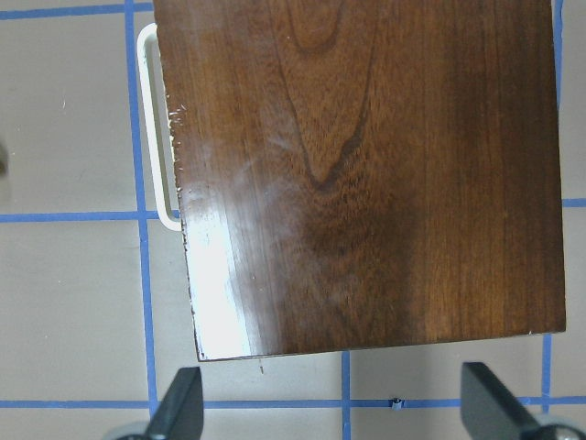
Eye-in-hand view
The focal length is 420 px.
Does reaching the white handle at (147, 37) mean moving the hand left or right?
left
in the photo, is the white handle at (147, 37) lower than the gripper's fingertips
no
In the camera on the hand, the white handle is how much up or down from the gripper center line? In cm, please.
up: 18.3 cm
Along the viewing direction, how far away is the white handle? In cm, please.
33.9 cm
